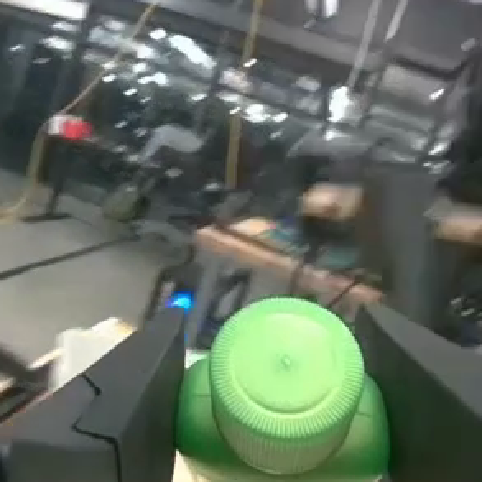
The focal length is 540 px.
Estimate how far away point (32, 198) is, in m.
5.074
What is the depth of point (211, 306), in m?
2.194
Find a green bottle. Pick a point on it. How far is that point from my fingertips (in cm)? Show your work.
Where the fingertips would meet: pixel (276, 320), depth ≈ 11.0 cm
Green bottle: pixel (280, 413), depth ≈ 7.8 cm
Ahead = object depth - fingertip depth = 7.8 - 11.0 = -3.2 cm
Right of the fingertips ≈ -0.2 cm
Down from the fingertips ≈ 0.8 cm
Distance = sqrt(ahead^2 + right^2 + down^2) = sqrt((-3.2)^2 + (-0.2)^2 + 0.8^2) = 3.3 cm
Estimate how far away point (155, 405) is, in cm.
7.8
